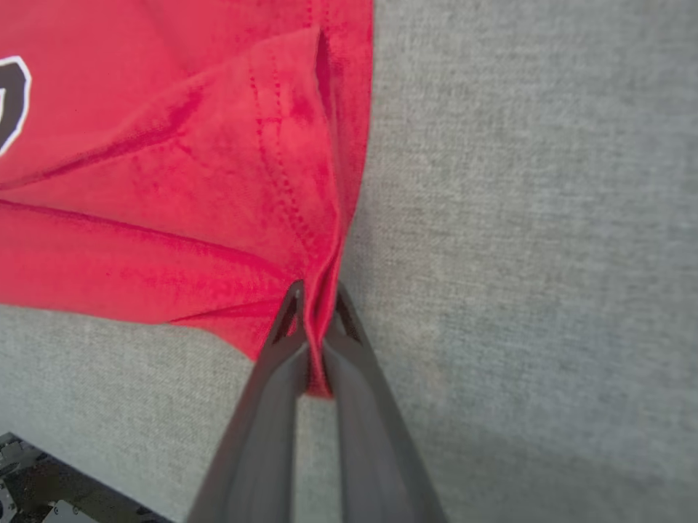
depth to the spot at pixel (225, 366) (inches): 3.8
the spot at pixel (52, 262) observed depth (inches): 4.4
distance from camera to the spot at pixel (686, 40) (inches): 2.8
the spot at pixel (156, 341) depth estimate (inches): 4.0
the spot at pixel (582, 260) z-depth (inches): 2.9
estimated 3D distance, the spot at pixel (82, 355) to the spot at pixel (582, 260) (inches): 5.6
